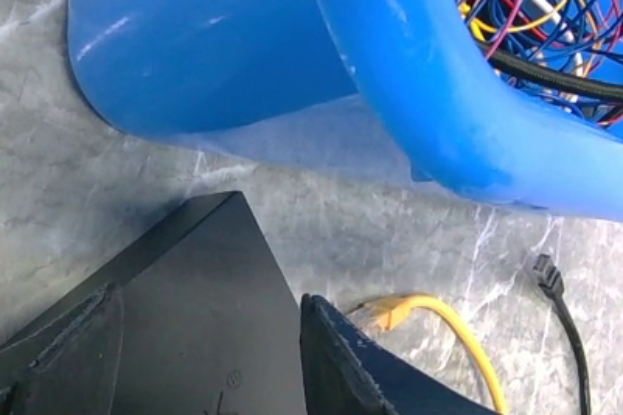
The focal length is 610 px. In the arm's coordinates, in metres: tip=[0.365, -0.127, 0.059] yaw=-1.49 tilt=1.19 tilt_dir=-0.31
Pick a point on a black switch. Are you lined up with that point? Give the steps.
Black switch: at (190, 384)
Going straight down, the gripper lands at: (158, 305)
Offset right in the picture ≈ 0.012 m
Offset up in the picture ≈ -0.022 m
Picture right, in the arm's axes = (cos(yaw), sin(yaw)) = (cos(-1.49), sin(-1.49)) = (0.081, -0.997)
Picture up, in the arm's axes = (-sin(yaw), cos(yaw)) = (0.997, 0.081)
Move = offset right × picture right + offset up × picture up = 0.012 × (0.081, -0.997) + (-0.022) × (0.997, 0.081) = (-0.021, -0.014) m
Target = tip + move = (0.365, -0.127) + (-0.021, -0.014) = (0.344, -0.141) m
Length of the move = √((-0.021)² + (-0.014)²) = 0.025 m
Lined up (within 0.02 m)? 0.025 ≥ 0.02, so no
